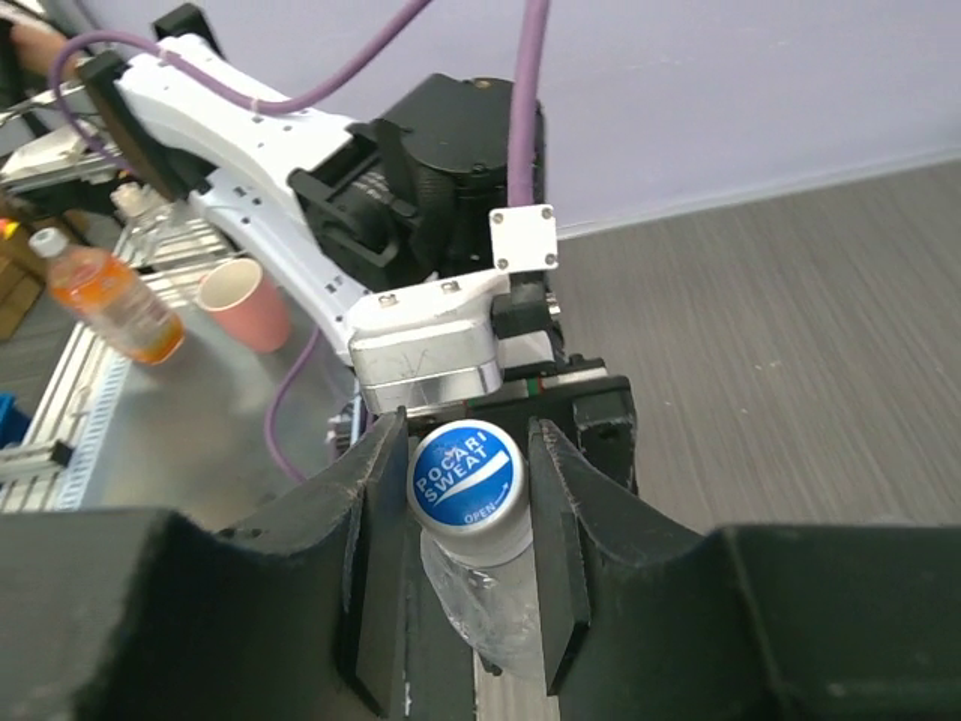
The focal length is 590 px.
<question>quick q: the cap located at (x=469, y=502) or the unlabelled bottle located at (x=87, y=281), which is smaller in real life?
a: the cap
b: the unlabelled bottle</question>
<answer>a</answer>
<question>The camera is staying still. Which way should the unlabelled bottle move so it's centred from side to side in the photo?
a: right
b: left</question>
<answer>a</answer>
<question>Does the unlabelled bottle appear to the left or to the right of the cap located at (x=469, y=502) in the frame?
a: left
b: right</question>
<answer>a</answer>
